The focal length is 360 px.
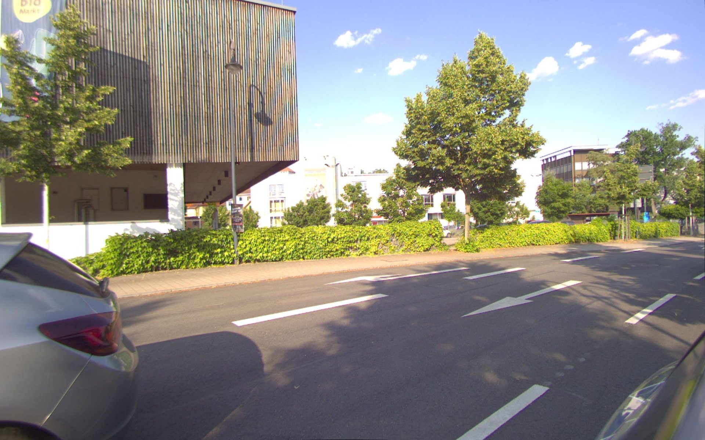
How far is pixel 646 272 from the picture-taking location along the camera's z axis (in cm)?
983

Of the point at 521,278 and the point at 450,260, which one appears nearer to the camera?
the point at 521,278

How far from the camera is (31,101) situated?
7194mm

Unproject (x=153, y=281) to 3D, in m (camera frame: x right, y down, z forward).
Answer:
(-4.45, 1.45, 8.37)

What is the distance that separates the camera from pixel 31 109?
6.73m

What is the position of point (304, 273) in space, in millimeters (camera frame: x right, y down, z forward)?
(-1149, 1468, 9601)

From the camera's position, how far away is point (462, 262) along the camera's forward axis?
39.3 feet

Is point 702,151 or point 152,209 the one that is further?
point 702,151

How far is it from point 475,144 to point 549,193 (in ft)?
78.4

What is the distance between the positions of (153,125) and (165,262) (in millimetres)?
4385

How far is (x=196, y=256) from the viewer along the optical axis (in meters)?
10.7

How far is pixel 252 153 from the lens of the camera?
503 inches

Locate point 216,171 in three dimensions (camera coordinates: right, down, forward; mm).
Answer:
(-6701, -2154, 18564)

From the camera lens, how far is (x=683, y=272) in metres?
9.74

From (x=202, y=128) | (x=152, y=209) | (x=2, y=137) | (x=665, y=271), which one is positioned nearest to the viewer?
(x=2, y=137)

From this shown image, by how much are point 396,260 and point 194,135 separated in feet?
25.6

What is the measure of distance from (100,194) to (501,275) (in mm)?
16670

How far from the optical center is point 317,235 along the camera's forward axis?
12865 millimetres

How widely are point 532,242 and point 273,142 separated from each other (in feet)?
44.8

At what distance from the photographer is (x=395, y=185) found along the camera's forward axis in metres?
26.9

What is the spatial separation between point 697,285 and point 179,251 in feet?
41.5

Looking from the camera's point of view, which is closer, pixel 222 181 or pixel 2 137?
pixel 2 137

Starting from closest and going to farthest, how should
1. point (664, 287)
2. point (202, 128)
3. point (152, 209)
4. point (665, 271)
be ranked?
1. point (664, 287)
2. point (665, 271)
3. point (202, 128)
4. point (152, 209)
